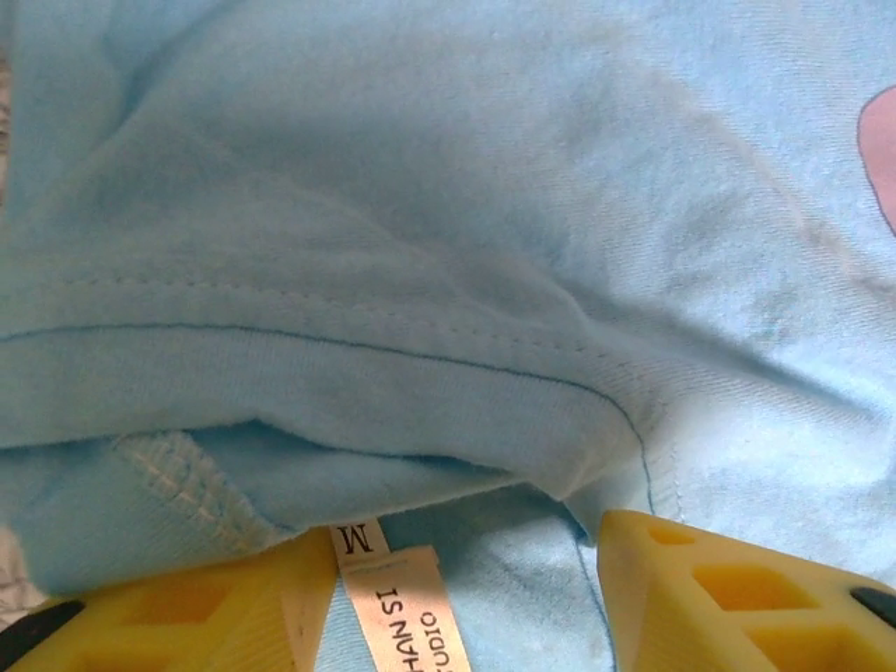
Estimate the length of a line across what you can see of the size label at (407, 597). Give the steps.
Physical size ≈ 1.7 cm
Opposite edges: (356, 613), (445, 586)
Size in pixels = √((445 - 356)² + (613 - 586)²) = 93 px
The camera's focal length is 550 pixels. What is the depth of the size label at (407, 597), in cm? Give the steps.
Distance from the camera = focal length × physical size / size in pixels = 550 × 1.7 / 93 = 10.1 cm
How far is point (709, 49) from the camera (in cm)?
11.0
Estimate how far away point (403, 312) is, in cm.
9.0
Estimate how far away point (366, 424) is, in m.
0.083
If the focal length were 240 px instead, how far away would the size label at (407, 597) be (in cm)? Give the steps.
Distance from the camera = focal length × physical size / size in pixels = 240 × 1.7 / 93 = 4.4 cm
